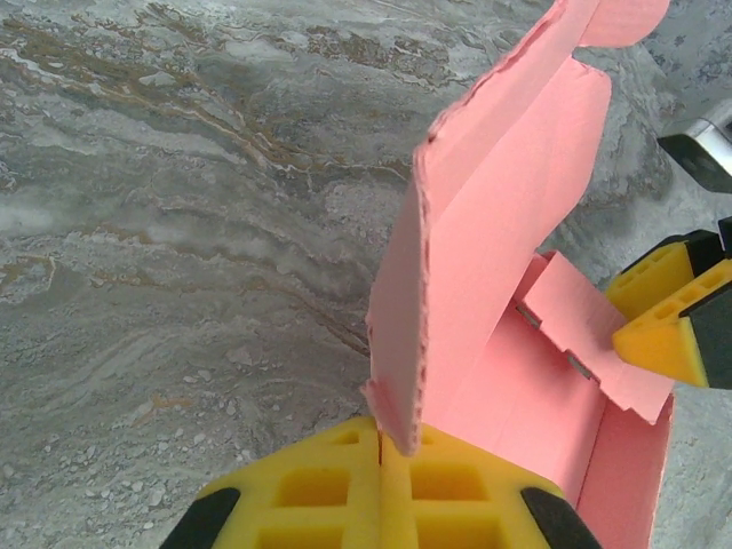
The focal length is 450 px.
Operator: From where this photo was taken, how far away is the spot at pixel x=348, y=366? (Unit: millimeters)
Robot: 210 millimeters
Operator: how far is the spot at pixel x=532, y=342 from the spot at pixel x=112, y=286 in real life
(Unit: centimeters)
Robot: 21 centimeters
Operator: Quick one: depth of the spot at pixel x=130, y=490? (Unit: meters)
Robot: 0.15 meters
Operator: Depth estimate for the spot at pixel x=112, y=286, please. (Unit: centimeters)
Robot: 18 centimeters
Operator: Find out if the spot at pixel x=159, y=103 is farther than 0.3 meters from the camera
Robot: no
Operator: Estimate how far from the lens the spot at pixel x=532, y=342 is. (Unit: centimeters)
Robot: 25 centimeters
